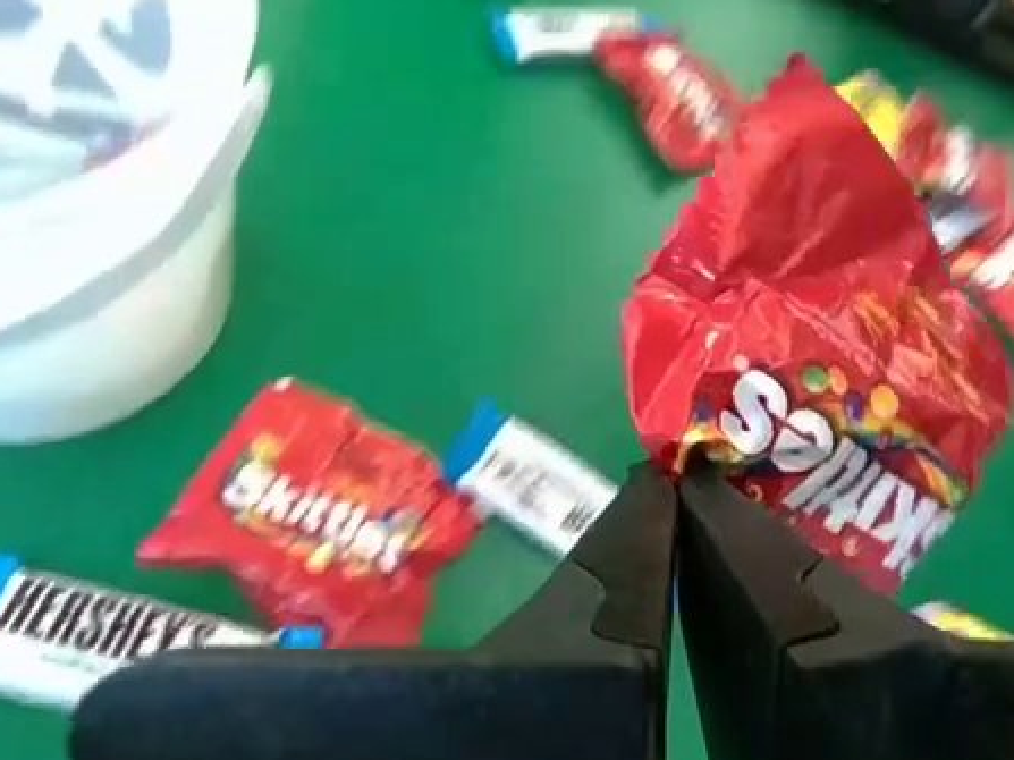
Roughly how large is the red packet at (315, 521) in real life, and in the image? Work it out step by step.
Actual span ≈ 7.9 cm
Edges: (204, 461), (429, 583)
Span in the image = √((429 - 204)² + (583 - 461)²) = 256 px
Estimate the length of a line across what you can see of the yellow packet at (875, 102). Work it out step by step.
Actual span ≈ 4.2 cm
Edges: (853, 76), (899, 130)
Span in the image = √((899 - 853)² + (130 - 76)²) = 71 px
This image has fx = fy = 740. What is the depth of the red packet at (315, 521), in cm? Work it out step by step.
Depth = focal length · actual span / span in the image = 740 · 7.9 / 256 = 22.8 cm
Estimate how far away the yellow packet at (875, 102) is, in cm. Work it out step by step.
Depth = focal length · actual span / span in the image = 740 · 4.2 / 71 = 43.8 cm
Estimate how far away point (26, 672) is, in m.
0.187
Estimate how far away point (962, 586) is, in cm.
29.1
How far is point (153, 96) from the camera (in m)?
0.237
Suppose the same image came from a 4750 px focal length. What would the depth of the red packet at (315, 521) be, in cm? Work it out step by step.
Depth = focal length · actual span / span in the image = 4750 · 7.9 / 256 = 146.6 cm
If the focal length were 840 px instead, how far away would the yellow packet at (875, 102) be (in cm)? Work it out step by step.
Depth = focal length · actual span / span in the image = 840 · 4.2 / 71 = 49.7 cm
